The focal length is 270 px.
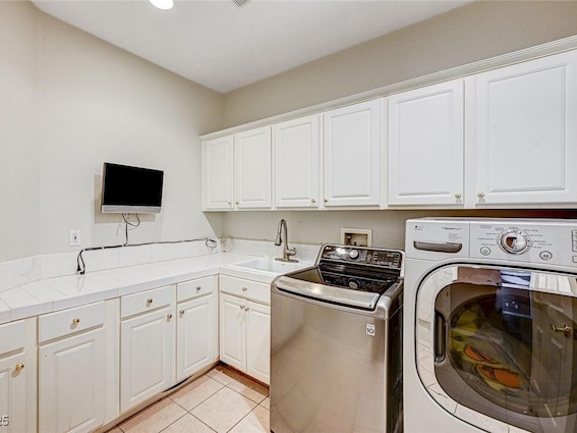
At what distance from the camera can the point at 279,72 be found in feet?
9.01

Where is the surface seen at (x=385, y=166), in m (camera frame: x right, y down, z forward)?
(0.64, -0.33, 1.85)

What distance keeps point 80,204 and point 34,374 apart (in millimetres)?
1153

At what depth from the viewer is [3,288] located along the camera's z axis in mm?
1491

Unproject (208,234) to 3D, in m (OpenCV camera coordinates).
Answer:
(-0.91, 0.21, 3.01)

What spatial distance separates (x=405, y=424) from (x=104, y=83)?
3.02 m

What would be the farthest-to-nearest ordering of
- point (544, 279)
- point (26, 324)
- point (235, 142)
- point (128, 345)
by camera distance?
point (235, 142) → point (128, 345) → point (26, 324) → point (544, 279)

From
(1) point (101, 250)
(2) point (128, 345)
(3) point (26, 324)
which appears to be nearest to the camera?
(3) point (26, 324)

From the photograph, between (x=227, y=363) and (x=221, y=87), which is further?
(x=221, y=87)

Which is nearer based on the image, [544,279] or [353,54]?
[544,279]

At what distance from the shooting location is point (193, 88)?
2865 mm

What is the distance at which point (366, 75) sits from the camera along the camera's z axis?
2296 millimetres

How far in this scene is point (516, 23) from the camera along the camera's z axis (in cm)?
179

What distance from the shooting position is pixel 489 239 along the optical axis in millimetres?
1150

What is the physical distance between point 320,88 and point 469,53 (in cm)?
113

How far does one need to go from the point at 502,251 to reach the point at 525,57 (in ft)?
3.48

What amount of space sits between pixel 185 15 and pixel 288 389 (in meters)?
2.56

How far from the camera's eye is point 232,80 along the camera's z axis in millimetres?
2890

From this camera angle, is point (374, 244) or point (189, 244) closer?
point (374, 244)

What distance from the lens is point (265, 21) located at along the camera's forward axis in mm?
1990

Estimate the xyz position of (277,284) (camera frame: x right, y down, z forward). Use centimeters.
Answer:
(-7, 42, 168)

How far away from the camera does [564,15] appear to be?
1.68 m

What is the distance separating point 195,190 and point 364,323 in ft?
7.22
